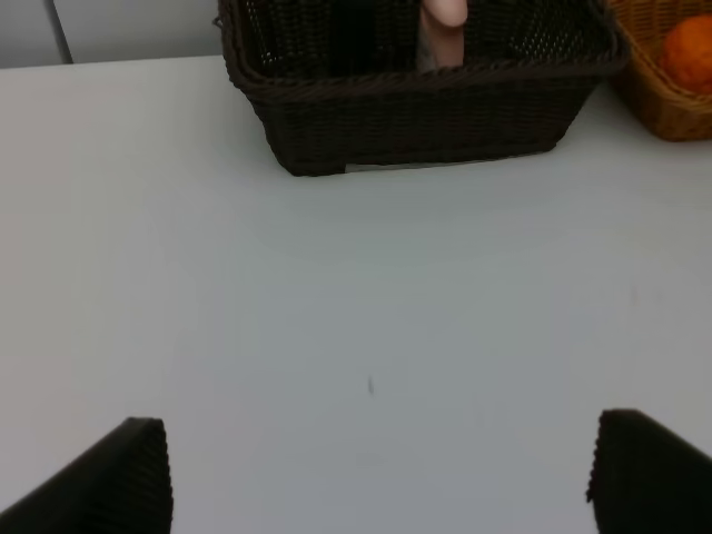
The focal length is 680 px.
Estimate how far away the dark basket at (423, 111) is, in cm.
49.9
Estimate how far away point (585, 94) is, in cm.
51.4
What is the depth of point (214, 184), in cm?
53.9
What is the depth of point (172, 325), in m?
0.451
